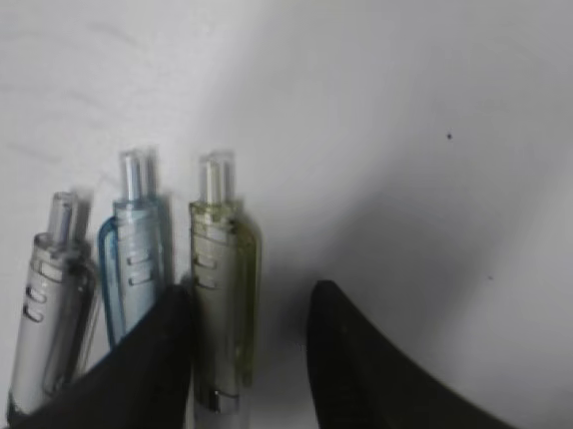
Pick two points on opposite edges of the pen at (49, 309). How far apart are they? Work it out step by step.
Physical size ≈ 1.4 cm
Edges: (23, 305), (88, 315)
Size in pixels = sqrt((88 - 23)^2 + (315 - 305)^2) = 66 px
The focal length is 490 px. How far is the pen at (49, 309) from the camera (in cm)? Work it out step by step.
Distance from the camera = focal length * physical size / size in pixels = 490 * 1.4 / 66 = 10.4 cm
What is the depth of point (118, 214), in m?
0.100
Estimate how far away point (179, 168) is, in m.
0.098
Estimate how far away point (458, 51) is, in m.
0.091
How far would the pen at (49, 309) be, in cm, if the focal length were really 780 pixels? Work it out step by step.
Distance from the camera = focal length * physical size / size in pixels = 780 * 1.4 / 66 = 16.5 cm
